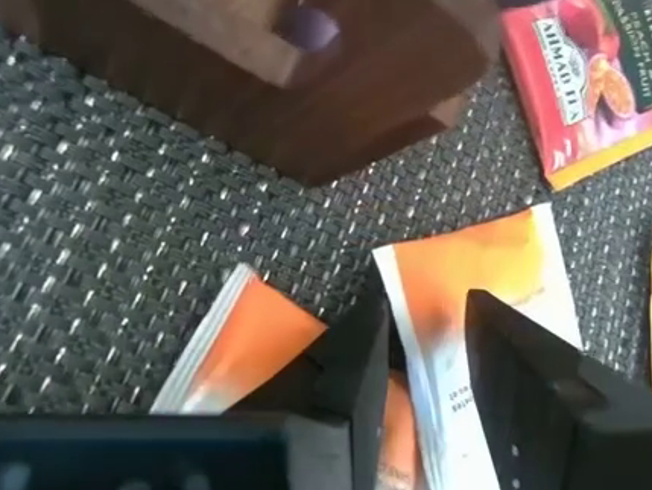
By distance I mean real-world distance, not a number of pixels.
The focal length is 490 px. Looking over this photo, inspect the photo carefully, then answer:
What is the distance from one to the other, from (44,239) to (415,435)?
8.1 cm

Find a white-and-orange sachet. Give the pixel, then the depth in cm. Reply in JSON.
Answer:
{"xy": [441, 280], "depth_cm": 11.2}

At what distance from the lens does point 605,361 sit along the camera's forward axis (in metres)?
0.145

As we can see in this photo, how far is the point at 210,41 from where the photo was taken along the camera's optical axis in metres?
0.071

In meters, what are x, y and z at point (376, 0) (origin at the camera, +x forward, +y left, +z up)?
(0.052, -0.005, 0.026)

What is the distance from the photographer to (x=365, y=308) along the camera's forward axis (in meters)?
0.095

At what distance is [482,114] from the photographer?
0.132 meters

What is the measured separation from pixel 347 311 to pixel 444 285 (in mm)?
32

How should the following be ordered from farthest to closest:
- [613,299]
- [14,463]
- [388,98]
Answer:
[613,299]
[388,98]
[14,463]

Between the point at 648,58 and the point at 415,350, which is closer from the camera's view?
the point at 415,350

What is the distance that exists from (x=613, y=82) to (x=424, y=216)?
9.1 cm

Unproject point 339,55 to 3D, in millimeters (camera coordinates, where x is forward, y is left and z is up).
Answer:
(62, -2, 24)

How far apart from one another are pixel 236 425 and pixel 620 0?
192 mm

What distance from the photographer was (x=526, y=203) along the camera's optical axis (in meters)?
0.136

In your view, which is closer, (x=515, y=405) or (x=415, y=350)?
(x=515, y=405)

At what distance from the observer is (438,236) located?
0.115 m

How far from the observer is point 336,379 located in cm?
7.0

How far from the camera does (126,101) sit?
95 millimetres
